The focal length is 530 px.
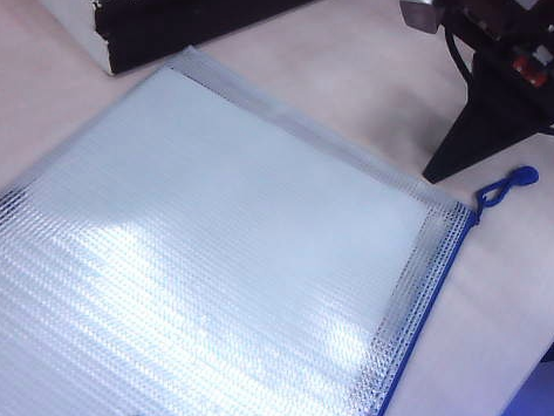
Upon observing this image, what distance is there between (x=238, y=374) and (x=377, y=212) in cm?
14.2

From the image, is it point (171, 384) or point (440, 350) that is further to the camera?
point (440, 350)

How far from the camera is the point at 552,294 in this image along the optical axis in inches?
13.23

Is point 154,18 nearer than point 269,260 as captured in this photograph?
No

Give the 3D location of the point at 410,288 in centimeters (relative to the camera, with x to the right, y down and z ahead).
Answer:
(8.1, 4.9, 31.9)

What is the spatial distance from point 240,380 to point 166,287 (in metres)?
0.064

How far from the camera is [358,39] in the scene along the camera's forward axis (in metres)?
0.455

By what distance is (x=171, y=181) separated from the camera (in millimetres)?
333

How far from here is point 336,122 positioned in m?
0.391

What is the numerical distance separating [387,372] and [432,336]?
0.125 ft

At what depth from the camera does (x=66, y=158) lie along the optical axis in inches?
12.91

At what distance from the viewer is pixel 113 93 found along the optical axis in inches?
14.40

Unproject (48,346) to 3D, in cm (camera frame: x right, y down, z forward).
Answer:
(-11.0, 6.7, 26.3)

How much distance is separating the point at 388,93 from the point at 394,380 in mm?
231

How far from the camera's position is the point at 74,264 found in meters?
0.290

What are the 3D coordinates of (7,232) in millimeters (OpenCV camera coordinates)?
(-144, 13, 294)

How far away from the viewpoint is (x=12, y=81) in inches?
14.02

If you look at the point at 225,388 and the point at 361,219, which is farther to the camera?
the point at 361,219

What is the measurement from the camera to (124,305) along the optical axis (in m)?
0.282

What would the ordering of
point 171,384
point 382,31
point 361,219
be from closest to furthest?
point 171,384 → point 361,219 → point 382,31

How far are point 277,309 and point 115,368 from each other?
0.088m

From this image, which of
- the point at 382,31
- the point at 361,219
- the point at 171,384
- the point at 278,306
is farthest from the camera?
the point at 382,31

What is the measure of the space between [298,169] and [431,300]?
0.398 feet
